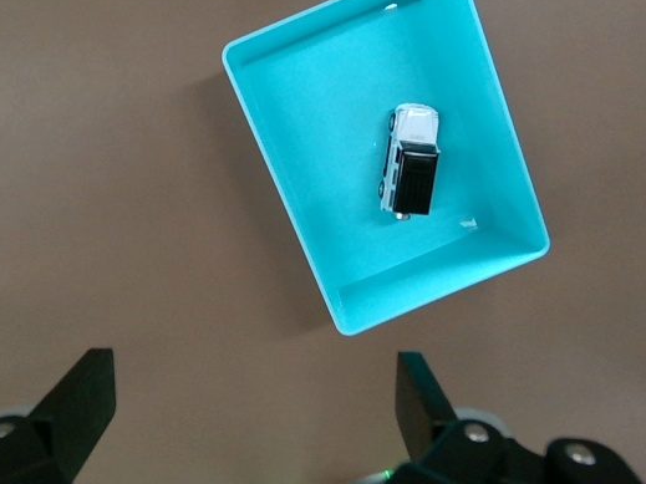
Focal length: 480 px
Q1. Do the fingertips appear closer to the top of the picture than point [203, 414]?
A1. Yes

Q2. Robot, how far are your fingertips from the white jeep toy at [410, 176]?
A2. About 40.3 centimetres

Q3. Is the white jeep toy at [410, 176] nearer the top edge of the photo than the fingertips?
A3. Yes

